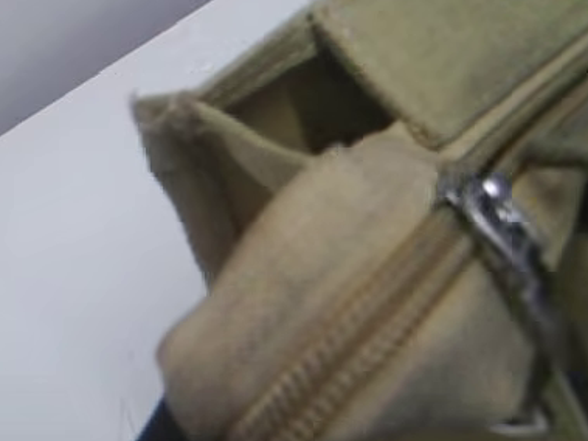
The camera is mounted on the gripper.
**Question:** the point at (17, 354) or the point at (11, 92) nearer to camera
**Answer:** the point at (17, 354)

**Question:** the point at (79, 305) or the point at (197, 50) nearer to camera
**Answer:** the point at (79, 305)

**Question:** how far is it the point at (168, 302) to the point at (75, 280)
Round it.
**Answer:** 0.04 m

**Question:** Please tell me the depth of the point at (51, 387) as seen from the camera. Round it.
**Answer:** 0.28 m

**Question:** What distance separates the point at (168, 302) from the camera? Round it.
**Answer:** 0.31 m

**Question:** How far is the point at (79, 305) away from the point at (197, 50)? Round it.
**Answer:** 0.18 m

